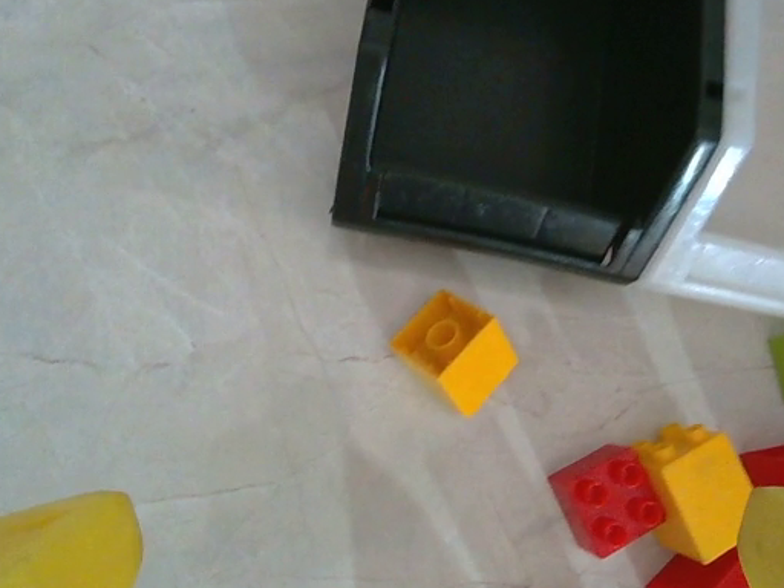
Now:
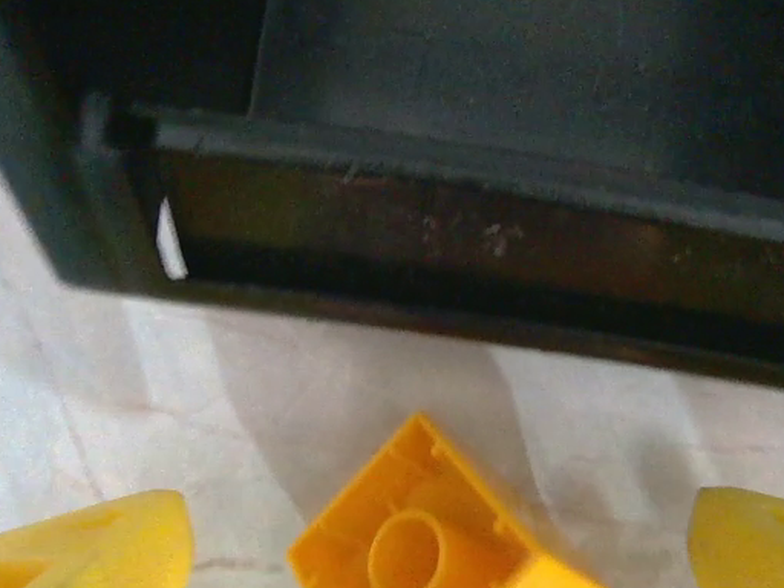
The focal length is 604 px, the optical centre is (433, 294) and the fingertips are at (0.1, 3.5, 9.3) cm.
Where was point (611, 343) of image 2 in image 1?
[513, 248]
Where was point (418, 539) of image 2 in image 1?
[444, 333]
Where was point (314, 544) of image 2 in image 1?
[403, 337]
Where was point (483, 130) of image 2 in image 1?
[479, 170]
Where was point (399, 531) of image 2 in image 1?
[438, 329]
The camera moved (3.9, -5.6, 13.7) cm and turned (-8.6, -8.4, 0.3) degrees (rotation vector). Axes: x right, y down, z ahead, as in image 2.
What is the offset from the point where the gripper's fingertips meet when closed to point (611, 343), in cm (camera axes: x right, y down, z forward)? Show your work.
Same point in image 1: (513, 248)
Lens distortion: small
With the camera's turn undone = (513, 248) rotated by (8.6, 8.4, -0.3) degrees = (608, 151)
Disparity in y = 151 - 343 = -192 px
Pixels from centre = 151 - 294 = -143 px
Depth = (focal length * move down - pixels from centre * move ahead) / disparity = (604 * (-5.6) - (-143) * 13.7) / (-192) = (-3382.4 - (-1959.1)) / (-192) = -1423.3 / (-192) = 7.4 cm
Right of the camera = (x - centre x) * depth / focal length = (611 - 433) * 7.4 / 604 = 2.2 cm
Down from the camera = (y - centre y) * depth / focal length = (343 - 294) * 7.4 / 604 = 0.6 cm
Offset = (right, down, depth) - fingertips = (2.2, 0.6, 7.4) - (0.1, 3.5, 9.3) = (2.1, -2.9, -1.9) cm
Between the fingers? no
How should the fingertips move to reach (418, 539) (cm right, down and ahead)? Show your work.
Same point in image 1: (444, 333)
Lens distortion: small
With the camera's turn undone = (444, 333) rotated by (8.6, 8.4, -0.3) degrees = (534, 242)
Disparity in y = 242 - 539 = -297 px
Pixels from centre = 242 - 294 = -52 px
Depth = (focal length * move down - pixels from centre * move ahead) / disparity = (604 * (-5.6) - (-52) * 13.7) / (-297) = (-3382.4 - (-712.4)) / (-297) = -2670 / (-297) = 9.0 cm
Right of the camera = (x - centre x) * depth / focal length = (418 - 433) * 9.0 / 604 = -0.2 cm
Down from the camera = (y - centre y) * depth / focal length = (539 - 294) * 9.0 / 604 = 3.7 cm
Offset = (right, down, depth) - fingertips = (-0.2, 3.7, 9.0) - (0.1, 3.5, 9.3) = (-0.3, 0.2, -0.3) cm
Between the fingers? yes
